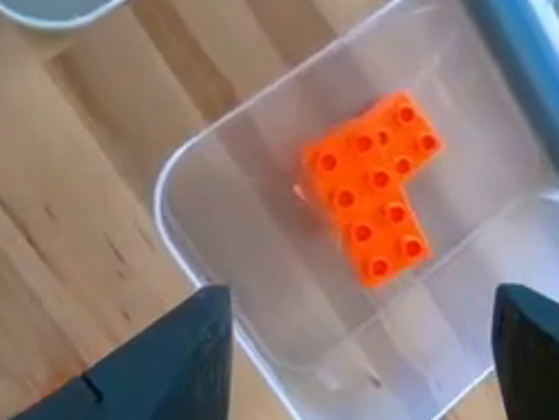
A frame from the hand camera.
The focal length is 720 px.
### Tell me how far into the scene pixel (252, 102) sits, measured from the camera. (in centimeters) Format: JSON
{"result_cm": 32.2}

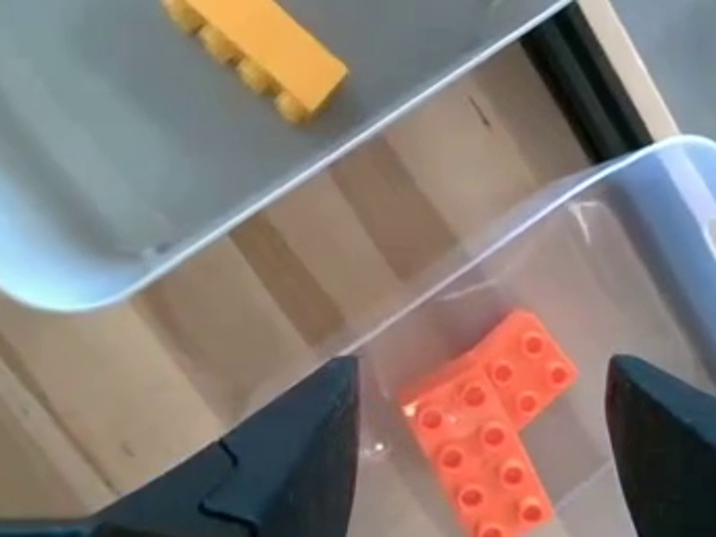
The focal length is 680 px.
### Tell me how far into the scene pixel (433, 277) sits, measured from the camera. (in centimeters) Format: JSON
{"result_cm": 27.3}

